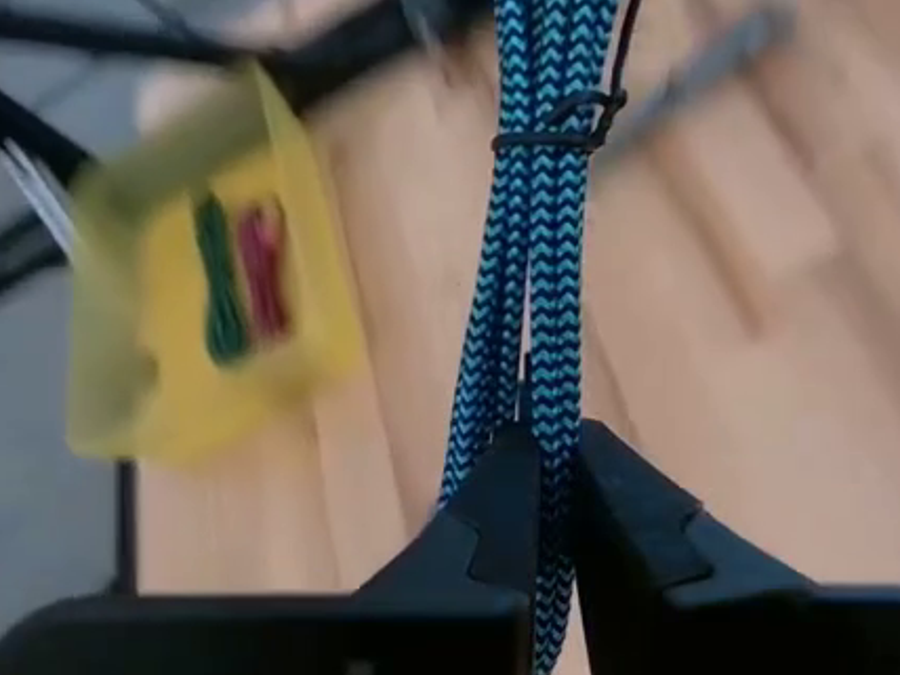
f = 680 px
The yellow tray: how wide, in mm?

207

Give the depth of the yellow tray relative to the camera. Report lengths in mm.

573

